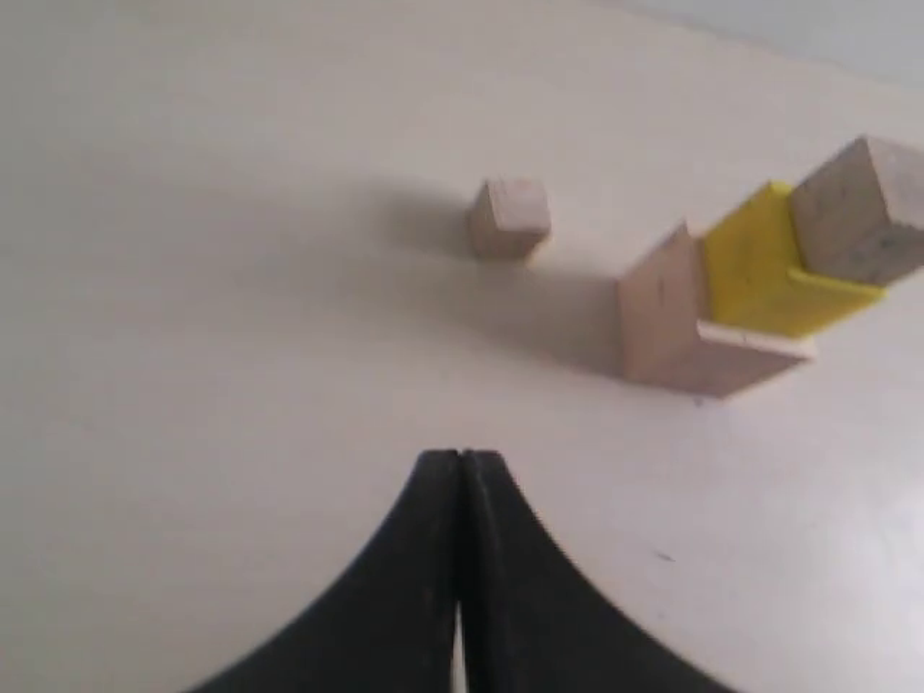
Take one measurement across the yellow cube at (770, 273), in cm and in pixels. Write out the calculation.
Real size ~ 7.7 cm
Edge pixels: (722, 220), (819, 328)
Size in pixels = sqrt((819 - 722)**2 + (328 - 220)**2) = 145 px
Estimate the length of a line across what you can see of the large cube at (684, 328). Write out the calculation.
Real size ~ 10.4 cm
Edge pixels: (625, 274), (747, 387)
Size in pixels = sqrt((747 - 625)**2 + (387 - 274)**2) = 166 px
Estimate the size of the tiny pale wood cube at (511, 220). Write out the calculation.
Real size ~ 5.5 cm
Edge pixels: (468, 220), (550, 220)
Size in pixels = 550 - 468 = 82 px
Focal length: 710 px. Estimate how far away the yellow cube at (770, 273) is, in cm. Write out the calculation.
Depth = focal length * real size / size in pixels = 710 * 7.7 / 145 = 37.7 cm
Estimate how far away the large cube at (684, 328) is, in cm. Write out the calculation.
Depth = focal length * real size / size in pixels = 710 * 10.4 / 166 = 44.5 cm
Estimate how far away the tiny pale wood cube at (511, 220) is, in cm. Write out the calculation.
Depth = focal length * real size / size in pixels = 710 * 5.5 / 82 = 47.6 cm
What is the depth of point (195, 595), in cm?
32.9
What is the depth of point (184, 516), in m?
0.341
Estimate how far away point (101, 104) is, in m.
0.426
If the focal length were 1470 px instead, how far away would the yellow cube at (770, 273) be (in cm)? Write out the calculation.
Depth = focal length * real size / size in pixels = 1470 * 7.7 / 145 = 78.1 cm
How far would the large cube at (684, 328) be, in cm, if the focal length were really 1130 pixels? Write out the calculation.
Depth = focal length * real size / size in pixels = 1130 * 10.4 / 166 = 70.8 cm
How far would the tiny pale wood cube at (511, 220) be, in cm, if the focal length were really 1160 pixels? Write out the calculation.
Depth = focal length * real size / size in pixels = 1160 * 5.5 / 82 = 77.8 cm
